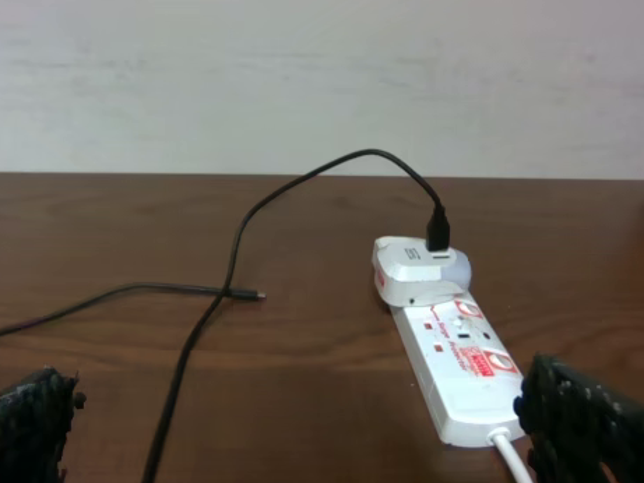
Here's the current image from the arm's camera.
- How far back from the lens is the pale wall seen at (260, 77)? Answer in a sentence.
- The depth of the pale wall seen at (260, 77) is 55.1 centimetres.
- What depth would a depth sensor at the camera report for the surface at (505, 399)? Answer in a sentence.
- The estimated depth of the surface at (505, 399) from the camera is 28.5 centimetres.
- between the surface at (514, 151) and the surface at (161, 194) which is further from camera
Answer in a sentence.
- Between the surface at (514, 151) and the surface at (161, 194), the greater distance from the camera belongs to the surface at (514, 151).
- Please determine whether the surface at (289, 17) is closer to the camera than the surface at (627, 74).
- yes
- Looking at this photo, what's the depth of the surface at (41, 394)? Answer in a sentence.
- The range from the camera to the surface at (41, 394) is 7.9 centimetres.
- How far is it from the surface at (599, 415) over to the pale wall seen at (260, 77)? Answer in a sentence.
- Taking depth into account, the surface at (599, 415) and the pale wall seen at (260, 77) are 54.1 centimetres apart.
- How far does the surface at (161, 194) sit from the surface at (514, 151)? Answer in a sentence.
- Taking depth into account, the surface at (514, 151) and the surface at (161, 194) are 47.7 centimetres apart.
